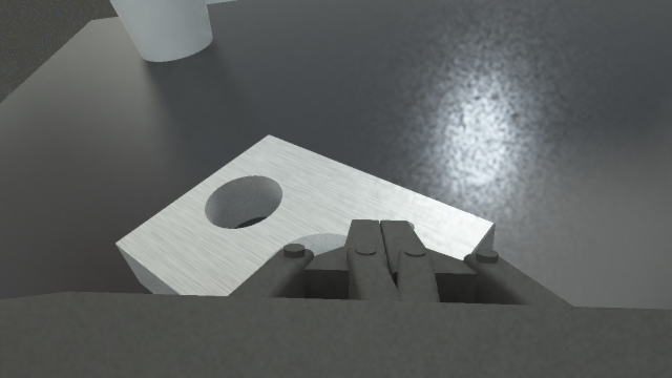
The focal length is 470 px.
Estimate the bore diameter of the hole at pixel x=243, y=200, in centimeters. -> 3.0
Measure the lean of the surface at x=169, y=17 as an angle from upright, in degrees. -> 7
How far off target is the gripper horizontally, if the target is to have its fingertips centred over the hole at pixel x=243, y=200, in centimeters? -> 6.5
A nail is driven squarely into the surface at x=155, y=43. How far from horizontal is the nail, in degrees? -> 7
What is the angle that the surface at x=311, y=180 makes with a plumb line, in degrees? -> 90
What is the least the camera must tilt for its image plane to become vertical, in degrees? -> 40
